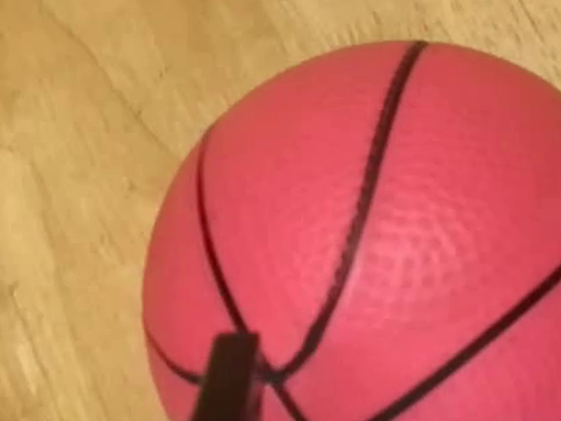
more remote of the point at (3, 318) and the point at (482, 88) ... The point at (3, 318)
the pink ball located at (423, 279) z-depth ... 19.1 cm
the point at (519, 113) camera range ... 20.6 cm
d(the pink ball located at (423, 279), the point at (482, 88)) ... 4.5 cm
